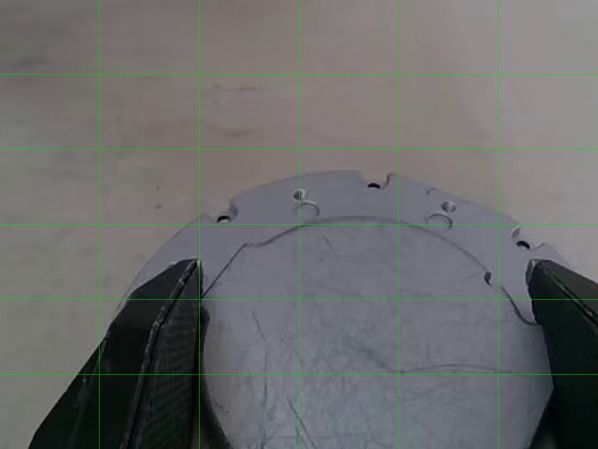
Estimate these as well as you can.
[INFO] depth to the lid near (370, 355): 9.7 cm
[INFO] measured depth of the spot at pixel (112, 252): 13.3 cm
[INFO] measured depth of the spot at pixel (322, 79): 17.0 cm
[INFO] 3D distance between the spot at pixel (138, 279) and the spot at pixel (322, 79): 8.5 cm
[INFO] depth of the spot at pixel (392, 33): 18.1 cm
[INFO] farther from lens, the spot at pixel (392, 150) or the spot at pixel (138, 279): the spot at pixel (392, 150)
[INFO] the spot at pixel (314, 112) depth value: 16.2 cm
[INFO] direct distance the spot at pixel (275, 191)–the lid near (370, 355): 3.7 cm
